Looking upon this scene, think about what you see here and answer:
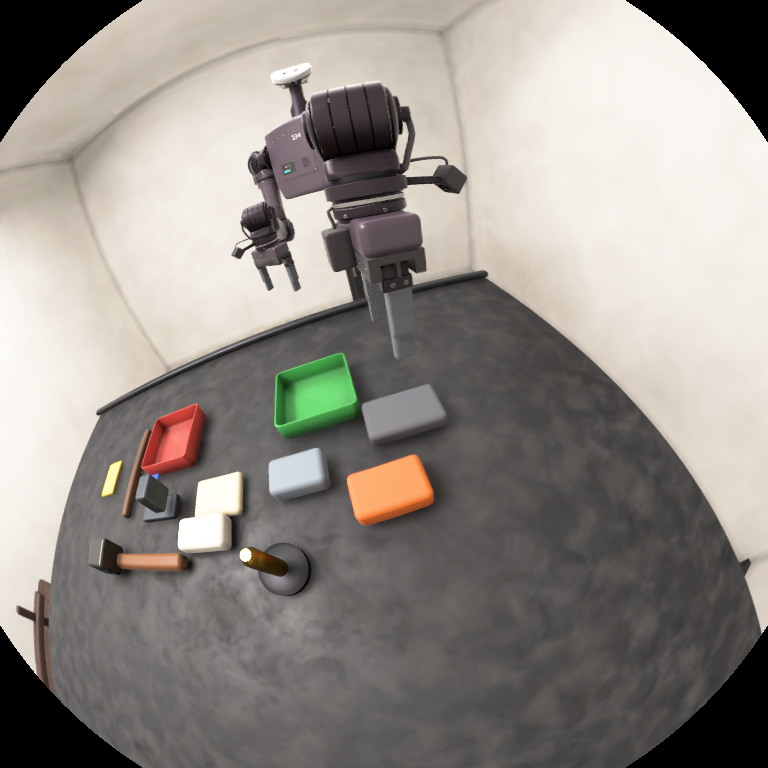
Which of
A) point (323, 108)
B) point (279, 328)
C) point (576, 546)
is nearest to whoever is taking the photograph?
point (323, 108)

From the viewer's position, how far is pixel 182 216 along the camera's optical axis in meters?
1.489

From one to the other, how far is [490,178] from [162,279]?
2915mm

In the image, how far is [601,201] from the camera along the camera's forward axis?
87.6 cm

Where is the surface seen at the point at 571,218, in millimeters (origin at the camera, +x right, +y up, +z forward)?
(1110, 980, 1139)

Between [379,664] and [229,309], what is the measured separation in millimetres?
2630

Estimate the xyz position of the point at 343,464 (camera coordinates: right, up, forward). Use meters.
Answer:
(-0.055, -0.108, 0.355)

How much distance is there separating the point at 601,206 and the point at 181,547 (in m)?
1.943

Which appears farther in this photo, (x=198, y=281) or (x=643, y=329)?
(x=198, y=281)

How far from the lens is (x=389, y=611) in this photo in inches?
8.37

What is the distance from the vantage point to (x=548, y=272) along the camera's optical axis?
5.082 ft

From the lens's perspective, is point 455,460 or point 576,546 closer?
point 576,546

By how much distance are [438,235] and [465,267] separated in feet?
1.565

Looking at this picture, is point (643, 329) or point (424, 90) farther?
point (424, 90)

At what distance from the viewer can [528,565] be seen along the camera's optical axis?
0.715ft

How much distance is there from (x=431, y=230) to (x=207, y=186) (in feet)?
6.497

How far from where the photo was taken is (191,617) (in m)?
0.199

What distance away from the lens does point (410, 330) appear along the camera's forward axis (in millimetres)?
237

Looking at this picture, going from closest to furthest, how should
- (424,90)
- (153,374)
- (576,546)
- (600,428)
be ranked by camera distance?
(576,546) < (600,428) < (424,90) < (153,374)

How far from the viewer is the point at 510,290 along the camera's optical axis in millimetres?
2081

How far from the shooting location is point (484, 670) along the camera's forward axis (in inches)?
5.74

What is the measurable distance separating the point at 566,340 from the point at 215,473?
2.235 feet

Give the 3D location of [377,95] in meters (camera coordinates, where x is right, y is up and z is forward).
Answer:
(-0.005, 0.202, 0.114)
